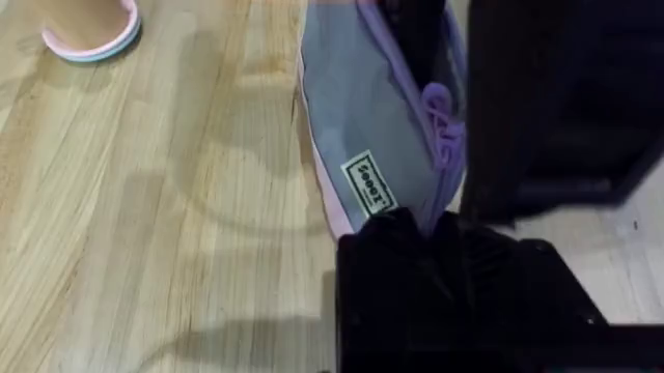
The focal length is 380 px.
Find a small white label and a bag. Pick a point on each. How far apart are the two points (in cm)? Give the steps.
Small white label: at (375, 195), depth: about 22.0 cm
Bag: at (388, 133), depth: about 20.7 cm
Offset in the image plane: about 3.5 cm
Depth offset = 22.0 - 20.7 = 1.3 cm
Straight-line distance = sqrt(offset in the image plane^2 + depth offset^2) = sqrt(3.5^2 + 1.3^2) = 3.7 cm
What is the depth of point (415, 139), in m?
0.193
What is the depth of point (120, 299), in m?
0.245
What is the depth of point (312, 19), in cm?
25.4
